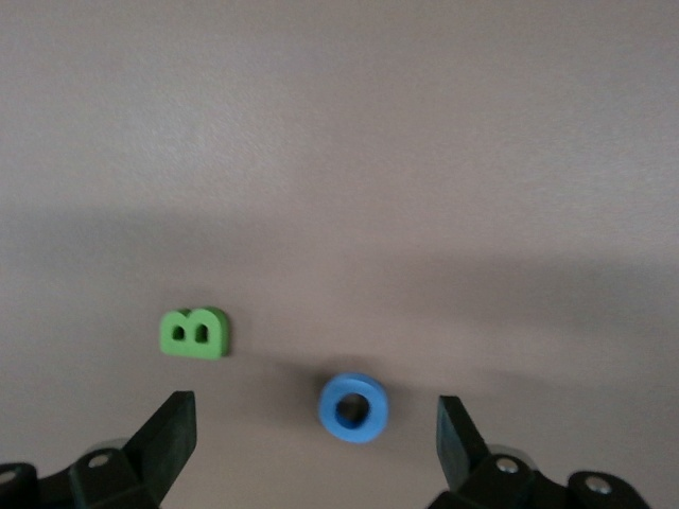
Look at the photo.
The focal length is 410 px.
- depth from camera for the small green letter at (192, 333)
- Roughly 0.203 m from the viewpoint.
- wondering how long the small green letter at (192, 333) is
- I'd say 0.035 m.
